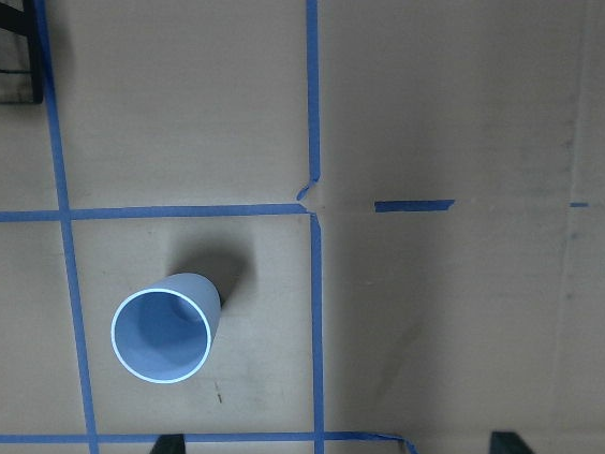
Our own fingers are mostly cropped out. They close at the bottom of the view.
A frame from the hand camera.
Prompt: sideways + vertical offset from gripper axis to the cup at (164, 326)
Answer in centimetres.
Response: Left 14.2 centimetres, down 3.8 centimetres.

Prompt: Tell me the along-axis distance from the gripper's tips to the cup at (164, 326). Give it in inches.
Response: Roughly 11.9 inches.

